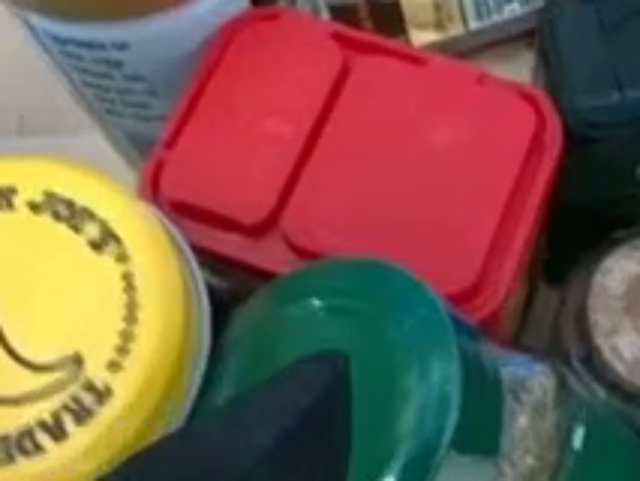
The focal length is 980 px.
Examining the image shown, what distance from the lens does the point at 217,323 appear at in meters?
0.16

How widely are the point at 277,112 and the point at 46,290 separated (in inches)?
2.15

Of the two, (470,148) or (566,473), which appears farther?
(470,148)

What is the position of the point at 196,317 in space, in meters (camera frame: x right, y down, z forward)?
(-0.016, 0.010, 0.135)

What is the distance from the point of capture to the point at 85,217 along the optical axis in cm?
13.6

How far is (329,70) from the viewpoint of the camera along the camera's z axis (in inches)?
6.74

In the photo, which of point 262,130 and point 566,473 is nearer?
point 566,473

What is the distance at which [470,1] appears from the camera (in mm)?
251

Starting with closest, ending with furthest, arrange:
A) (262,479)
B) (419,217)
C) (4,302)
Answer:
1. (262,479)
2. (4,302)
3. (419,217)

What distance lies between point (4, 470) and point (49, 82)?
171mm

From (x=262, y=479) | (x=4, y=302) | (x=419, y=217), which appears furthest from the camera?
(x=419, y=217)

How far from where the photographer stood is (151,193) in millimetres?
169

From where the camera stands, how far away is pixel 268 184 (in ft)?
0.54

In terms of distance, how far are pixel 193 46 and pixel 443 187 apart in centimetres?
5.5

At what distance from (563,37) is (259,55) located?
0.176ft

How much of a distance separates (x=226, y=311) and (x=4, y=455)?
47 mm

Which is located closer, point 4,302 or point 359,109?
point 4,302

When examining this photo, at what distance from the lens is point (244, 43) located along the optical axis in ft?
0.58

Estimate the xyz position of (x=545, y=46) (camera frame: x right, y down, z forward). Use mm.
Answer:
(41, -35, 171)

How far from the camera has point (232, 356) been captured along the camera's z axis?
0.13 m

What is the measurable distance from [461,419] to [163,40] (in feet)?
0.31

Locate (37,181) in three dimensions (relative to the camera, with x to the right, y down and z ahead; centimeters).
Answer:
(-3.7, -0.8, 13.8)

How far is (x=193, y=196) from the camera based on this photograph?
0.17 meters
